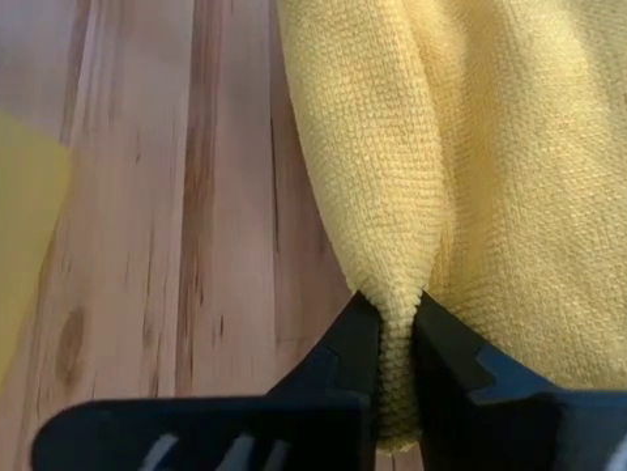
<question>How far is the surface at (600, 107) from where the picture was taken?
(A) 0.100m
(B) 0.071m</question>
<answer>A</answer>
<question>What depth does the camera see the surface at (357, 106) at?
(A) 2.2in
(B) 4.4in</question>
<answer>B</answer>
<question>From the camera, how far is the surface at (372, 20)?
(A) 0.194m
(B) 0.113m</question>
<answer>B</answer>
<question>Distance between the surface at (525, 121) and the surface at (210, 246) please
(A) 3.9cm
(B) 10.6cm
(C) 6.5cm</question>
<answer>B</answer>
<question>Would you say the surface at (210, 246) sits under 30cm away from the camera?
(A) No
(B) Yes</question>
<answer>B</answer>
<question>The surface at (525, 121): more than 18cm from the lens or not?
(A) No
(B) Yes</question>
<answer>A</answer>
